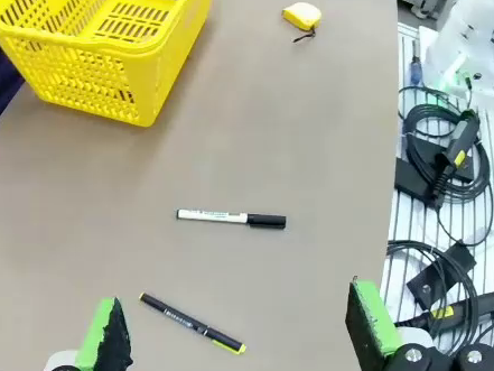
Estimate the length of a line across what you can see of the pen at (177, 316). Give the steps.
Actual size: about 13.3 cm
Opposite edges: (140, 297), (244, 351)
Apparent size = sqrt((244 - 140)^2 + (351 - 297)^2) = 117 px
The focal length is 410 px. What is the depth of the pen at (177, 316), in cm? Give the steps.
Distance from the camera = focal length * actual size / apparent size = 410 * 13.3 / 117 = 46.6 cm
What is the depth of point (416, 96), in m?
0.829
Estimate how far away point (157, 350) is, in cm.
42.6
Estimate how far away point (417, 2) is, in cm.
202.9
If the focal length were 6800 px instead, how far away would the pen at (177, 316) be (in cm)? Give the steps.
Distance from the camera = focal length * actual size / apparent size = 6800 * 13.3 / 117 = 773.0 cm
